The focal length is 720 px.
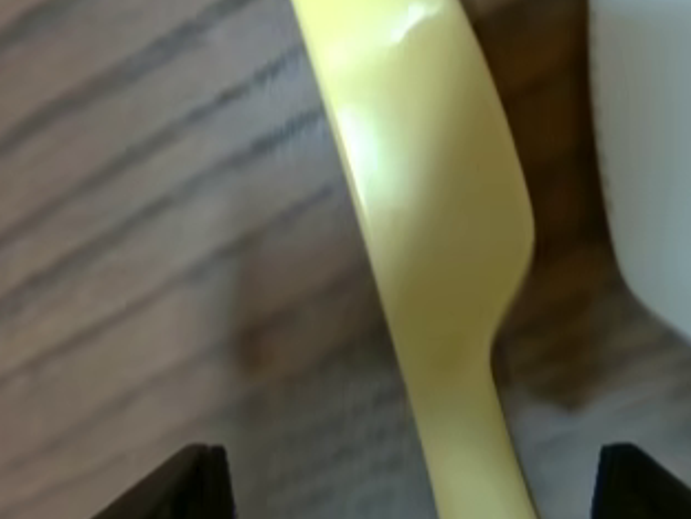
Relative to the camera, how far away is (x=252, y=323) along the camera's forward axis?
0.361 feet

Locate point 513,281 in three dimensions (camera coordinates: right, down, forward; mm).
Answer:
(24, 3, 100)

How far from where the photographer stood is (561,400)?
0.108 m

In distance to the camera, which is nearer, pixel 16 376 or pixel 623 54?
pixel 623 54

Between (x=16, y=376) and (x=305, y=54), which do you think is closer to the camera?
(x=305, y=54)

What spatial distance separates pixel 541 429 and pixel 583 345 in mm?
15

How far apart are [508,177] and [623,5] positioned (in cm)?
2.7

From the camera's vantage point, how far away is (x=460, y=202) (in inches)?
3.77

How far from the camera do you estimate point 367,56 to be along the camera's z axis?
91 millimetres

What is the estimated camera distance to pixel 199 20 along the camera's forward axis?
0.097m

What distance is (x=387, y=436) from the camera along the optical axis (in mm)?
113

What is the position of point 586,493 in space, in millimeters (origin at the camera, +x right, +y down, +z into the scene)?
(38, 37, 112)

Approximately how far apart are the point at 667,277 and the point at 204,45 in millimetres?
72

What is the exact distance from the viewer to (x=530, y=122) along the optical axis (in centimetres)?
9.5

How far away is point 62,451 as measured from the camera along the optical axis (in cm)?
12.2

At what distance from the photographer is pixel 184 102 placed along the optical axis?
10.1cm

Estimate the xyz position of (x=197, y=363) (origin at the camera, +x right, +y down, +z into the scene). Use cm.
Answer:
(-2.2, 1.6, 11.3)

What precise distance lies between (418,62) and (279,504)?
0.074m

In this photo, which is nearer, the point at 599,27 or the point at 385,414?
the point at 599,27
